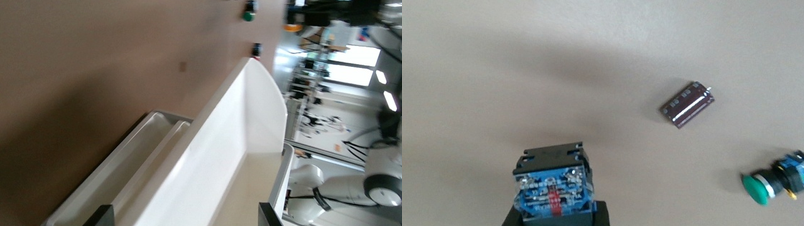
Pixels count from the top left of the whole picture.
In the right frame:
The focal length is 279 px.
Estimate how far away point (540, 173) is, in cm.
14.2
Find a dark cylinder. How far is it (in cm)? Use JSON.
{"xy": [687, 104], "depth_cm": 30.7}
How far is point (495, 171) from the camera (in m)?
0.36
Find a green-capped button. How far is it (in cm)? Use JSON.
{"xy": [761, 188], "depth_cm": 32.9}
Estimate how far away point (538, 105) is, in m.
0.34
